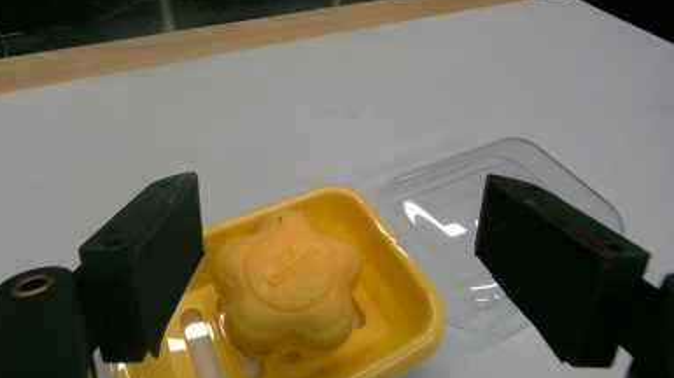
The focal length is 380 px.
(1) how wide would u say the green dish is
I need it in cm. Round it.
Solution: green dish not visible
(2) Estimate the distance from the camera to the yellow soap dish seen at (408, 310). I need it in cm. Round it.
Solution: 17
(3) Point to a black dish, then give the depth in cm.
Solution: no black dish in view
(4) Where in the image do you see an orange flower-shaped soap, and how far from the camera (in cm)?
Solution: (287, 279), 15cm
